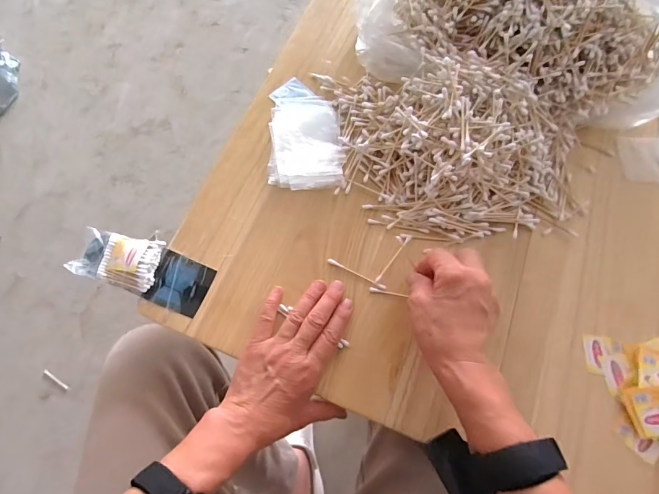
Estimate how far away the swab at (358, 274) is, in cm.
44.3
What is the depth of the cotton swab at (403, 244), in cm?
44.9
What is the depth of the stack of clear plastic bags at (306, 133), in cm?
50.6
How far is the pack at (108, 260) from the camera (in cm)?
46.5
